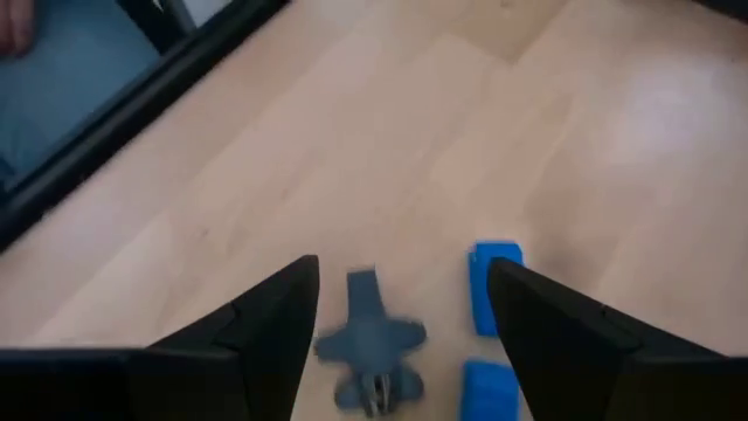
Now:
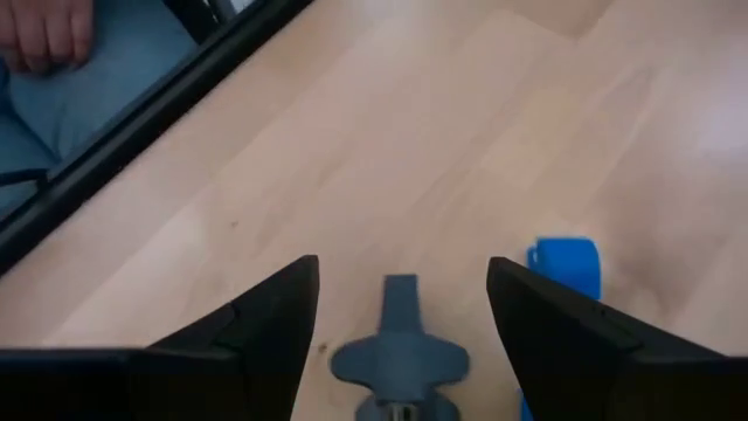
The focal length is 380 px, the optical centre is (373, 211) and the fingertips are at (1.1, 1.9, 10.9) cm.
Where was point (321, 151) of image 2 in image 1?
[287, 162]
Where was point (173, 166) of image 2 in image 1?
[140, 177]
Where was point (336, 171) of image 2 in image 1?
[301, 180]
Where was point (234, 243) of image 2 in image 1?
[205, 250]
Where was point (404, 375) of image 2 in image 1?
[376, 354]
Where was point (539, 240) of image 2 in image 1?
[476, 243]
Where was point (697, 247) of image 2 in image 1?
[601, 246]
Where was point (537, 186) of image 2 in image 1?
[475, 195]
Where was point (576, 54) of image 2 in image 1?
[511, 77]
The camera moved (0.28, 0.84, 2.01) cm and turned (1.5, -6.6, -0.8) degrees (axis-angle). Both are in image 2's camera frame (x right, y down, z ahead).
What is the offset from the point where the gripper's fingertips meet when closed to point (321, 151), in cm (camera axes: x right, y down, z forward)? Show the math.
Same point in image 1: (287, 162)
Lens distortion: small
Corrected for the turn = (287, 162) rotated by (-1.5, 6.6, 0.8) degrees = (333, 172)
Disparity in y = 172 - 151 = 21 px
Pixels from centre = 172 - 211 = -39 px
Depth = (focal length × move down - pixels from centre × move ahead) / disparity = (380 × 0.84 - (-39) × 2.01) / 21 = (319.2 - (-78.39)) / 21 = 397.59 / 21 = 18.9 cm
Right of the camera = (x - centre x) × depth / focal length = (321 - 373) × 18.9 / 380 = -2.6 cm
Down from the camera = (y - centre y) × depth / focal length = (151 - 211) × 18.9 / 380 = -3.0 cm
Offset = (right, down, depth) - fingertips = (-2.6, -3.0, 18.9) - (1.1, 1.9, 10.9) = (-3.7, -4.9, 8.0) cm
If I closed now, would that point be between the fingertips? no
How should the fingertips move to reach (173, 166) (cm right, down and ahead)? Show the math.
Same point in image 1: (140, 177)
Lens distortion: small
Corrected for the turn = (140, 177) rotated by (-1.5, 6.6, 0.8) degrees = (197, 186)
Disparity in x = 197 - 173 = 24 px
Pixels from centre = 197 - 373 = -176 px
Depth = (focal length × move right - pixels from centre × move ahead) / disparity = (380 × 0.28 - (-176) × 2.01) / 24 = (106.4 - (-353.76)) / 24 = 460.16 / 24 = 19.2 cm
Right of the camera = (x - centre x) × depth / focal length = (173 - 373) × 19.2 / 380 = -10.1 cm
Down from the camera = (y - centre y) × depth / focal length = (166 - 211) × 19.2 / 380 = -2.3 cm
Offset = (right, down, depth) - fingertips = (-10.1, -2.3, 19.2) - (1.1, 1.9, 10.9) = (-11.2, -4.2, 8.3) cm
If I closed now, would that point be between the fingertips? no
